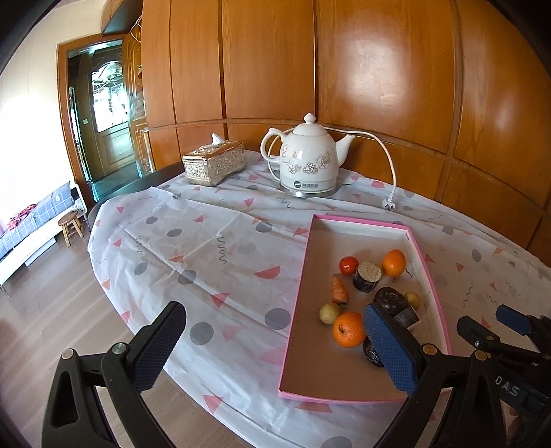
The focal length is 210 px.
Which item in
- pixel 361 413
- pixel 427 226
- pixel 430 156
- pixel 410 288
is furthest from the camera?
pixel 430 156

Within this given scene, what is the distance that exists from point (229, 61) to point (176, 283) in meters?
0.74

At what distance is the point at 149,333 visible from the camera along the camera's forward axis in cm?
6.9

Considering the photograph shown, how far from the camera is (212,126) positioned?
783mm

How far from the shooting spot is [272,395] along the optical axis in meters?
0.16

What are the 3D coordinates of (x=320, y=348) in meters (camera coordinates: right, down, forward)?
(0.049, 0.132, 0.195)

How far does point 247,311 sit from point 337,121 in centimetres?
52.1

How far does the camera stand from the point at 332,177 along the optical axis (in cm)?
48.8

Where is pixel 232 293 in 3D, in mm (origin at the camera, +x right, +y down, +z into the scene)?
(-56, 91, 266)

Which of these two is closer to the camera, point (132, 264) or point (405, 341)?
point (405, 341)

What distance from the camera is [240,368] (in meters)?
0.18

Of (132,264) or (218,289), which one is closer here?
(218,289)

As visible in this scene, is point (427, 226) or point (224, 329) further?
point (427, 226)

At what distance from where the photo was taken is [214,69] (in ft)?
2.08

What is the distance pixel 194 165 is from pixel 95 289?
0.41 metres

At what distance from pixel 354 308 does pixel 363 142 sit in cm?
44.5

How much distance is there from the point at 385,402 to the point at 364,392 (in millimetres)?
31

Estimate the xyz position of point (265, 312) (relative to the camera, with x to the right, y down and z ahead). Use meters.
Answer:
(-0.012, 0.106, 0.240)

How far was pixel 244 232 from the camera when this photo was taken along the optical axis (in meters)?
0.39

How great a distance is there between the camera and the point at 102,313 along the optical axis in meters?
0.25

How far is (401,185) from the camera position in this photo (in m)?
0.50

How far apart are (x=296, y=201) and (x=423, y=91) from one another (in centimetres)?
43.2

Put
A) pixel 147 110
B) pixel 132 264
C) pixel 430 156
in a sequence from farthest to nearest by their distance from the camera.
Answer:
pixel 147 110
pixel 430 156
pixel 132 264
